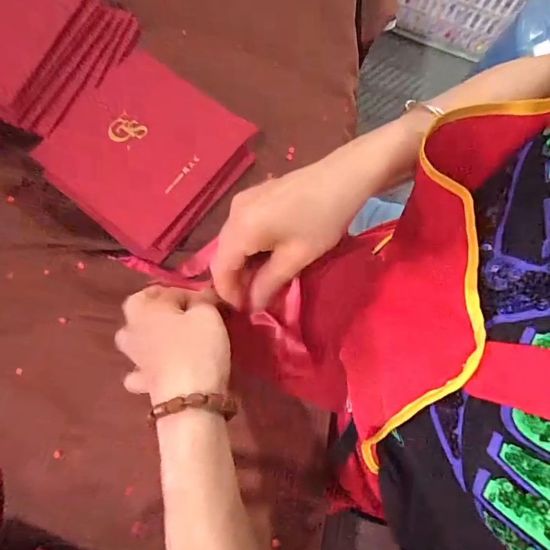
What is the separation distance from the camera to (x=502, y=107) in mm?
216

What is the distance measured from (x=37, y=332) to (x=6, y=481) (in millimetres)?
117

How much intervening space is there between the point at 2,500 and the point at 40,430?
0.055 metres

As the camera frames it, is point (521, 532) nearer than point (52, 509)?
Yes

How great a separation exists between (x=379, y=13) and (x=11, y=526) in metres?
0.615

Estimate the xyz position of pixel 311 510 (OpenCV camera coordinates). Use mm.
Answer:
(29, 187, 322)

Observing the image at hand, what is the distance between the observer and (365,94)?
102.6cm

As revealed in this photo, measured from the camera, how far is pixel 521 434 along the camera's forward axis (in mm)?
142

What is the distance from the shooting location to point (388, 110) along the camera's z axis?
3.361 ft

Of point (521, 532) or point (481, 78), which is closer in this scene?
point (521, 532)

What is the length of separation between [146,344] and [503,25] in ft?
3.545

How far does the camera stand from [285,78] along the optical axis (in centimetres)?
40.0

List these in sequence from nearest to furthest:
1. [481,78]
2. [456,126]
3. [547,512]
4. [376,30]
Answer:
[547,512], [456,126], [481,78], [376,30]

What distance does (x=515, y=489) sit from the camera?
5.57 inches

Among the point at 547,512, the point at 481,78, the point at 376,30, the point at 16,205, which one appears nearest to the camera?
the point at 547,512

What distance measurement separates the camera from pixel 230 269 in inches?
10.15

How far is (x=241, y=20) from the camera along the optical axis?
1.412 feet

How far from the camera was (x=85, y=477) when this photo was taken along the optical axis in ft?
1.053

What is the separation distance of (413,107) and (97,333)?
30.4 cm

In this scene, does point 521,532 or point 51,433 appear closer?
point 521,532

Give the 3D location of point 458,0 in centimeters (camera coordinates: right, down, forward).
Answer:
(43.9, -65.8, 97.4)

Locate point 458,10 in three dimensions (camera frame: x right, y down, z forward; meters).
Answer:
(0.419, -0.603, 0.926)

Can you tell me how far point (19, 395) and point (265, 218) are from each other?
0.259 metres
